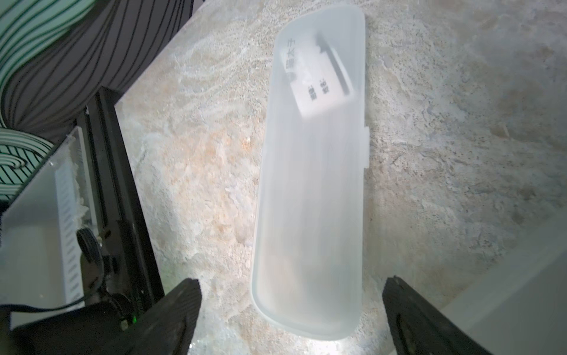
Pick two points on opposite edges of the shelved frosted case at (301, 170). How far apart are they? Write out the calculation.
Real size ≈ 7.9 cm
Endpoints: (261, 168), (363, 174)
Size in pixels = √((363 − 261)² + (174 − 168)²) = 102 px
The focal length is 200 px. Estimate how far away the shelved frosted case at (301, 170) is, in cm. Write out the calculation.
Distance from the camera = focal length × real size ÷ size in pixels = 200 × 7.9 ÷ 102 = 15.5 cm
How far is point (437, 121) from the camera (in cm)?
12.4
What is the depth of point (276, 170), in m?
0.160
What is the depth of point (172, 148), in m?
0.216
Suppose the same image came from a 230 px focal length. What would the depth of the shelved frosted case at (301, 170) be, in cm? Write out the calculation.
Distance from the camera = focal length × real size ÷ size in pixels = 230 × 7.9 ÷ 102 = 17.8 cm
